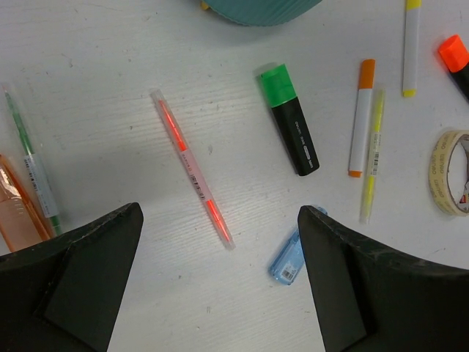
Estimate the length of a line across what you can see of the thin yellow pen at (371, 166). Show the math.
Actual span ≈ 14.8 cm
Opposite edges: (364, 223), (382, 89)
Apparent span = √((382 - 364)² + (223 - 89)²) = 135 px
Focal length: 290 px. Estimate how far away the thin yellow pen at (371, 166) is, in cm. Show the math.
Depth = focal length · actual span / apparent span = 290 · 14.8 / 135 = 31.8 cm
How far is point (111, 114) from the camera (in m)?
0.230
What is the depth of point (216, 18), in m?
0.249
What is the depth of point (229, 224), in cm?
27.2
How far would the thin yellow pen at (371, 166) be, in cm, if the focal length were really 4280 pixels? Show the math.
Depth = focal length · actual span / apparent span = 4280 · 14.8 / 135 = 469.2 cm
